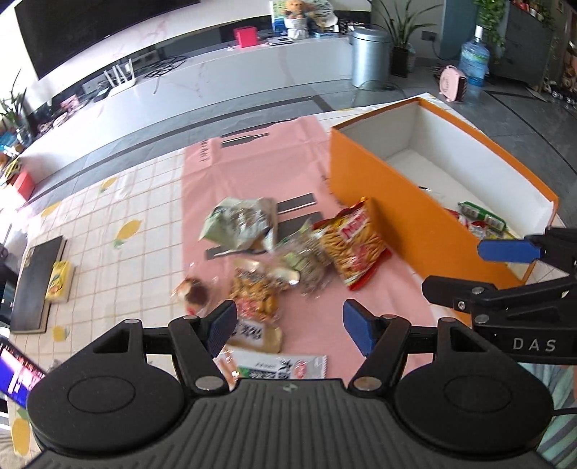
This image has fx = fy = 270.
Comparing how far the surface at 249,130 and the pink cloth at 252,169 are from the camera, the farther is the surface at 249,130.
Comparing how far the surface at 315,303 and the white tablecloth at 119,216 are from the camera, the farther is the white tablecloth at 119,216.
Comparing how far the surface at 139,234 and the surface at 293,283 are from the camera, the farther is the surface at 139,234.
